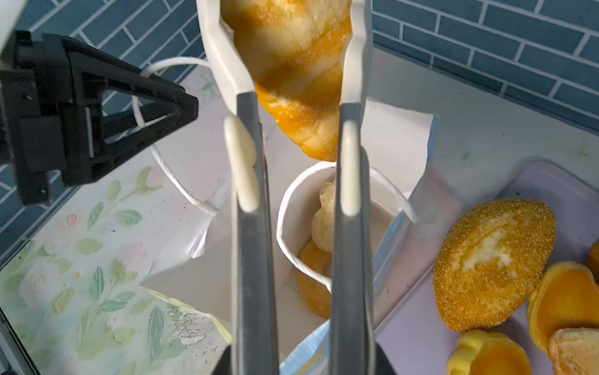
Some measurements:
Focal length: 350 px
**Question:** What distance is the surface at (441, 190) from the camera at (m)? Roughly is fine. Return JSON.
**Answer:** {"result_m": 0.52}

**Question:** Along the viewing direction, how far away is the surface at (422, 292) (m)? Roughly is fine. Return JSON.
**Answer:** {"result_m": 0.46}

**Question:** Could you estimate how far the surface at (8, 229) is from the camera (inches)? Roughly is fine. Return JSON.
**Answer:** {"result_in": 25}

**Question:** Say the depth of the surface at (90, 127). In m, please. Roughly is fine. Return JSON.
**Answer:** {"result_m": 0.19}

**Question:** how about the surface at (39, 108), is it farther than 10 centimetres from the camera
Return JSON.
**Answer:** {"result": true}

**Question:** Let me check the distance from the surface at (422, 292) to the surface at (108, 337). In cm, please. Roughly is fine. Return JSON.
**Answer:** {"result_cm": 44}

